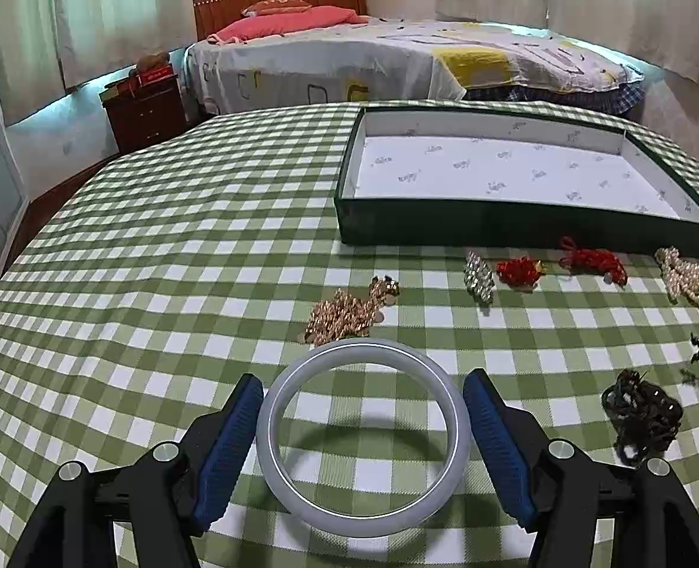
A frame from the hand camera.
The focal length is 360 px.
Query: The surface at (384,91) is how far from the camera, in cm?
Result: 67.7 cm
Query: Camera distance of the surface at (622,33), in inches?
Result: 38.2 in
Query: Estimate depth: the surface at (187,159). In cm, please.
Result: 40.1 cm
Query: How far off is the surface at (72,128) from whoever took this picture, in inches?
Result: 65.0 in
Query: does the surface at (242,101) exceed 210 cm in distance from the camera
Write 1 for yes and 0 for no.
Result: 0
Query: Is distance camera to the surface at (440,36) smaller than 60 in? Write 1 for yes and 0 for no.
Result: 1
